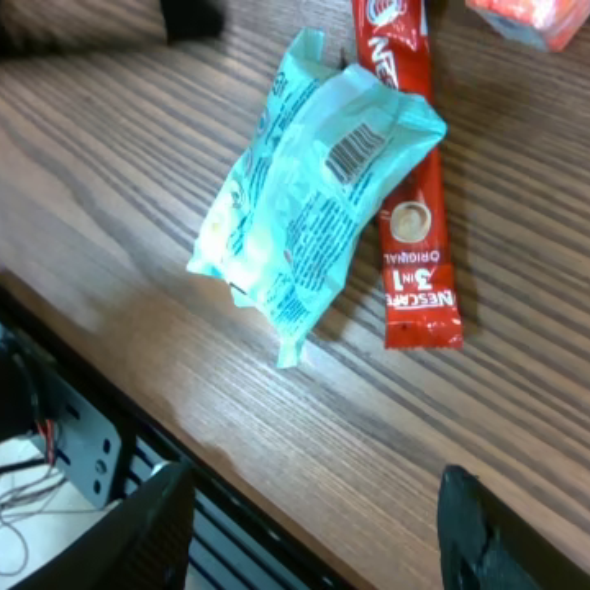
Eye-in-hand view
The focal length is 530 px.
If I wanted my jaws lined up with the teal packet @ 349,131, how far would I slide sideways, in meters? From here, 0.012 m right.
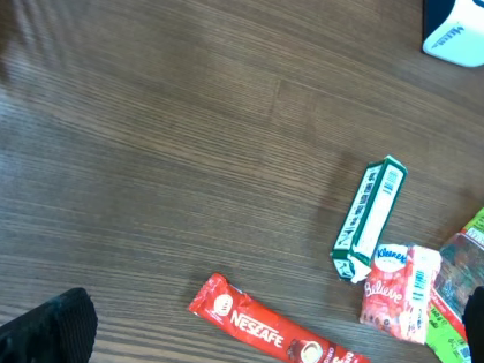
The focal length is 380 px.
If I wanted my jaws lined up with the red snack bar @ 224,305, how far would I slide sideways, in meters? From here, 0.042 m left.
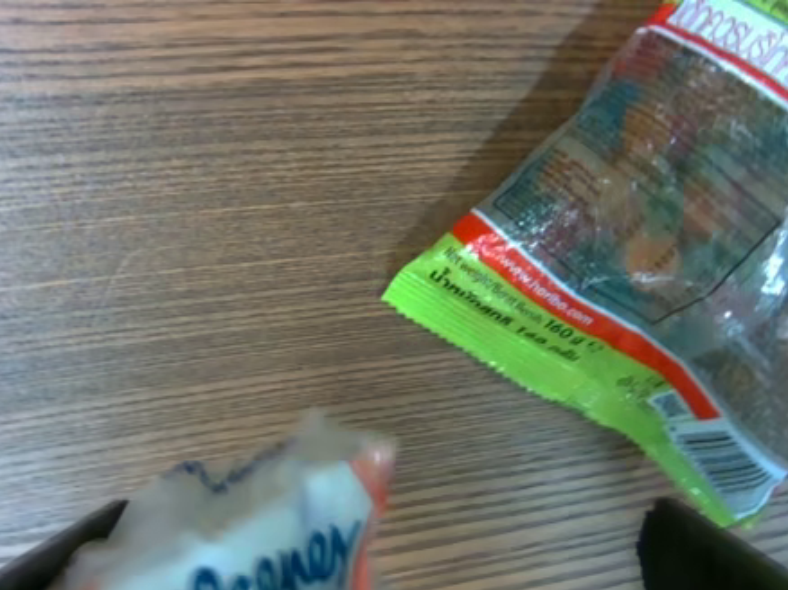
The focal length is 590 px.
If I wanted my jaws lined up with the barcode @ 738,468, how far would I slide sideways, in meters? From here, 0.102 m right.
